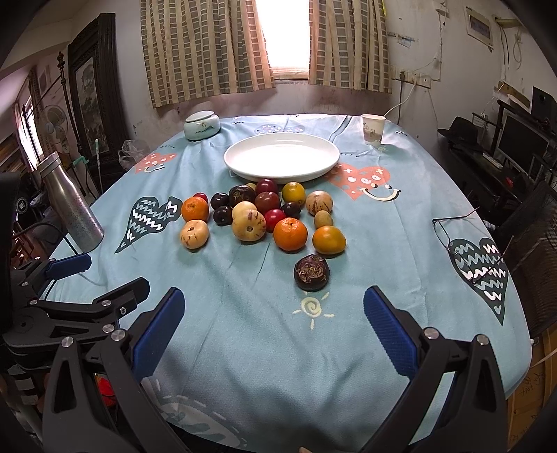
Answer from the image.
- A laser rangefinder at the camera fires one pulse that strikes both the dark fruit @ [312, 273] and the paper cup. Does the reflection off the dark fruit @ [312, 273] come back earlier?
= yes
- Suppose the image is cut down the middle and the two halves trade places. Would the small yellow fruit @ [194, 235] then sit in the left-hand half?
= no
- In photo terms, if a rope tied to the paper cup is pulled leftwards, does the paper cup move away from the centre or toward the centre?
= toward the centre
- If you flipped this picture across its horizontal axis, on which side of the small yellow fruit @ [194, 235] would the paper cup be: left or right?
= right
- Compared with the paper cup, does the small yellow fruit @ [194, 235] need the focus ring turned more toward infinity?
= no
